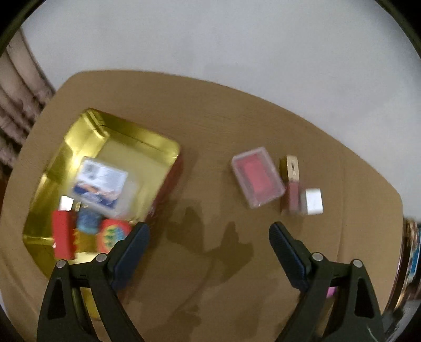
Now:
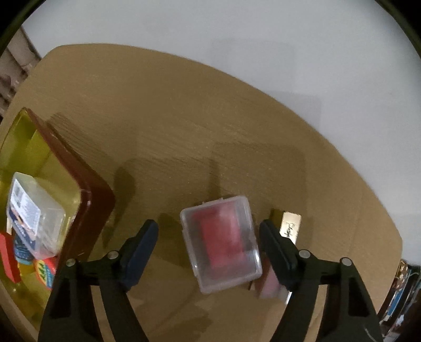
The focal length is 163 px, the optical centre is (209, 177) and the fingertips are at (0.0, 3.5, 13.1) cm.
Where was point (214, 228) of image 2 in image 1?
[252, 168]
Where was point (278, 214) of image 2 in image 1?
[283, 161]
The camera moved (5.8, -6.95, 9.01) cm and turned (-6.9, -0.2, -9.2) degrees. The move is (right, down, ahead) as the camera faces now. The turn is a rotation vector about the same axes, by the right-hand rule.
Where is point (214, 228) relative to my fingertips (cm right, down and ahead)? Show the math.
In image 1: (252, 168)
Lens distortion: small
Without the rotation = (252, 168) rotated by (6.9, 0.2, 9.2) degrees = (256, 155)
Shift in y = 155 − 228 = -73 px
Pixels from centre = 155 − 177 = -22 px
Depth = (focal length × move down − pixels from centre × move ahead) / shift = (163 × (-6.95) − (-22) × 9.01) / (-73) = (-1132.85 − (-198.22)) / (-73) = -934.63 / (-73) = 12.8 cm
Right of the camera ≈ 0.4 cm
Down from the camera ≈ 4.2 cm
From the fingertips = (right, down, depth) − fingertips = (0.4, 4.2, 12.8) − (0.0, 3.5, 13.1) = (0.4, 0.7, -0.3) cm
Between the fingers? yes
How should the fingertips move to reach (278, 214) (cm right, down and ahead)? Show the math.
In image 1: (283, 161)
Lens distortion: small
Without the rotation = (283, 161) rotated by (6.9, 0.2, 9.2) degrees = (288, 153)
Shift in y = 153 − 214 = -61 px
Pixels from centre = 153 − 177 = -24 px
Depth = (focal length × move down − pixels from centre × move ahead) / shift = (163 × (-6.95) − (-24) × 9.01) / (-61) = (-1132.85 − (-216.24)) / (-61) = -916.61 / (-61) = 15.0 cm
Right of the camera ≈ 6.9 cm
Down from the camera ≈ 3.7 cm
From the fingertips = (right, down, depth) − fingertips = (6.9, 3.7, 15.0) − (0.0, 3.5, 13.1) = (6.9, 0.2, 1.9) cm
Between the fingers? no
